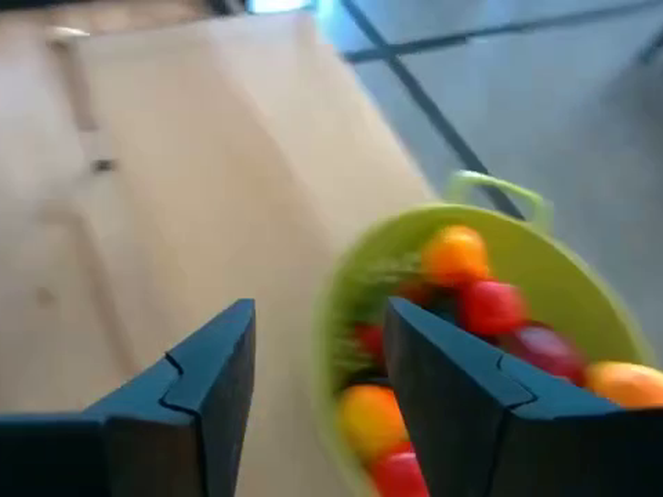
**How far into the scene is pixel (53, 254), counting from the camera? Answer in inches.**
Looks like 14.6 in.

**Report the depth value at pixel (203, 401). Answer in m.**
The camera is 0.060 m from pixel (203, 401).

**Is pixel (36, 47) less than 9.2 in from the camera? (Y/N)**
N.

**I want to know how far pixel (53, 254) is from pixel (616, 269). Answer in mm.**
approx 1873 mm

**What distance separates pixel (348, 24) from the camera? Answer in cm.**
I'd say 201.2 cm.

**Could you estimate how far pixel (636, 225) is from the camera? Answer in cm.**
The depth is 188.1 cm.

